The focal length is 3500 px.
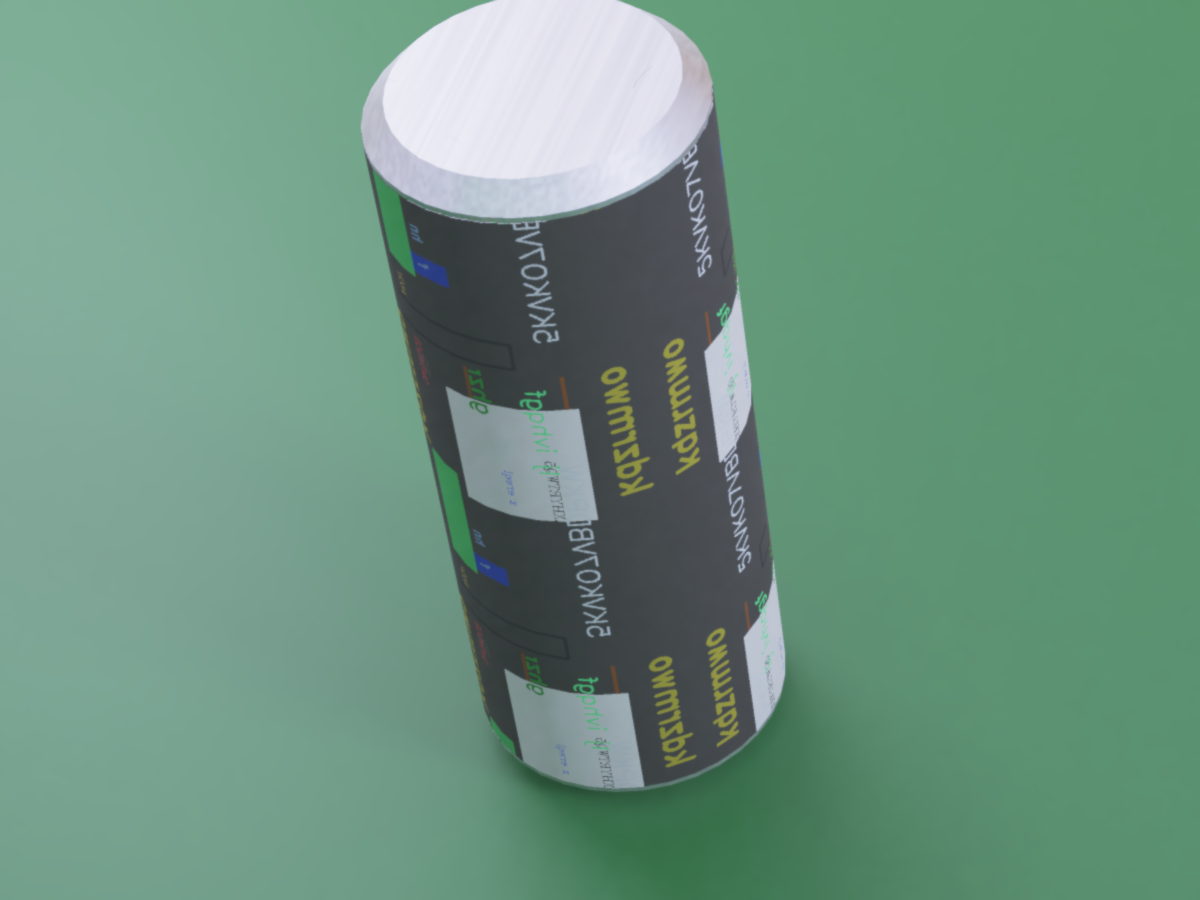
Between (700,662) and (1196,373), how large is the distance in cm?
13.3

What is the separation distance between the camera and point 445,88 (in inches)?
20.56

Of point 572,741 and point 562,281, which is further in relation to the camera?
point 572,741

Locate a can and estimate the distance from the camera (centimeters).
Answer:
[583,383], 52.7 centimeters

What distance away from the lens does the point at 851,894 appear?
573 millimetres

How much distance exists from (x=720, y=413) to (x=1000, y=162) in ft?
0.583

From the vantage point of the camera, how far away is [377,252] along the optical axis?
708 millimetres

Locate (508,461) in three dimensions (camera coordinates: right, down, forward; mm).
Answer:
(-14, 2, 540)

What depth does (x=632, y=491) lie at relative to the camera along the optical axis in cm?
54.3

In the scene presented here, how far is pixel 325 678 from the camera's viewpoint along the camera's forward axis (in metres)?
0.623

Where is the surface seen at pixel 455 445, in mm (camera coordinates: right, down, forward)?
(-23, -1, 546)

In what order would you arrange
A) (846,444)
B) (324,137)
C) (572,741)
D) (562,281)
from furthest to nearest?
1. (324,137)
2. (846,444)
3. (572,741)
4. (562,281)

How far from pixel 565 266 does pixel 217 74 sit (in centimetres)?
26.6

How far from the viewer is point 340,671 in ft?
2.048

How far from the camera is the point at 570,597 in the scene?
55.8 cm

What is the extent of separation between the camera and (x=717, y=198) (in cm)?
52.6

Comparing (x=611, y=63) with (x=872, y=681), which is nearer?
(x=611, y=63)

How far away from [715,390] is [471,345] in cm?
4.1
